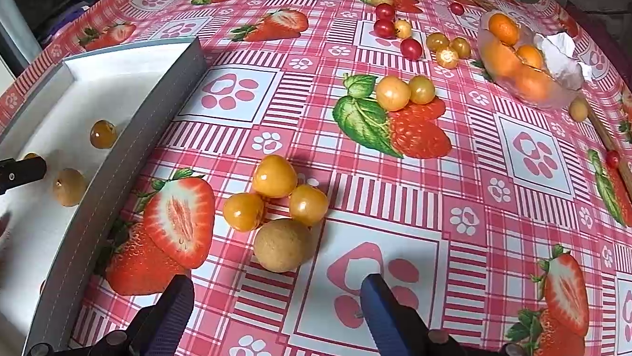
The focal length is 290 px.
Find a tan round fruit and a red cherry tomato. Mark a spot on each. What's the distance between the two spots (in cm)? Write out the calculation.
Tan round fruit: at (282, 248), depth ≈ 12.7 cm
Red cherry tomato: at (383, 27), depth ≈ 22.6 cm
Gap across the image ≈ 21.5 cm
Depth gap = 22.6 − 12.7 = 9.9 cm
Total distance = √(gap across the image² + depth gap²) = √(21.5² + 9.9²) = 23.7 cm
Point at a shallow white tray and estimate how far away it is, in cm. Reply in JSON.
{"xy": [136, 87], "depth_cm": 23.6}
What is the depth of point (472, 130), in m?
0.17
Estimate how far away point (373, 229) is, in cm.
14.5
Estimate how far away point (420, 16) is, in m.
0.26
